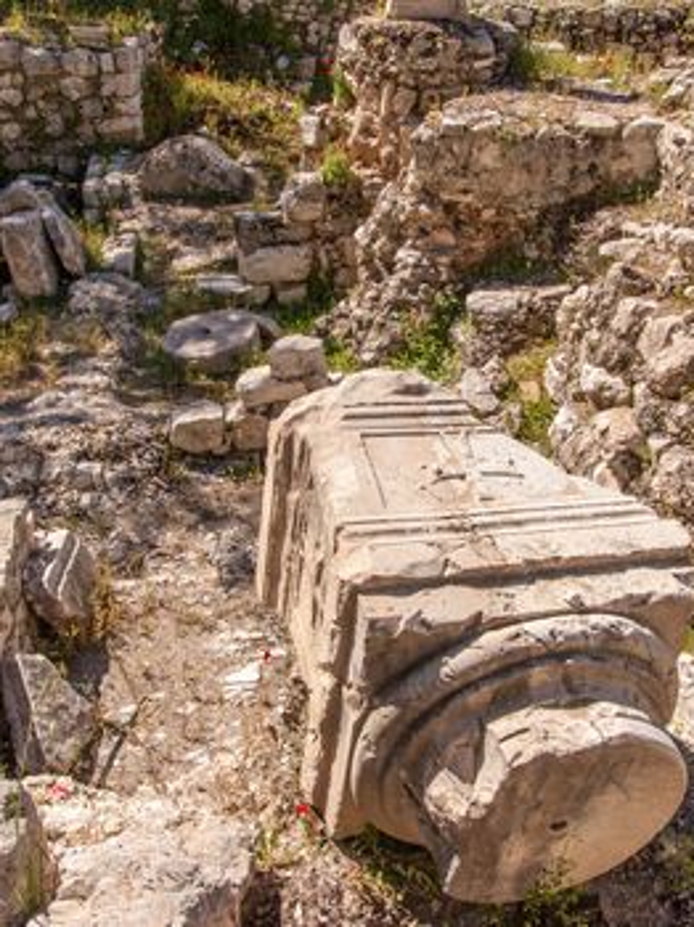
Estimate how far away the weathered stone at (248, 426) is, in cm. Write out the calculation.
Opposite edges: (241, 403), (241, 452)
Actual size ≈ 32.7 cm
Size in the image = 452 - 403 = 49 px
Focal length ≈ 970 px
Depth = focal length × actual size / size in the image = 970 × 32.7 / 49 = 647.3 cm
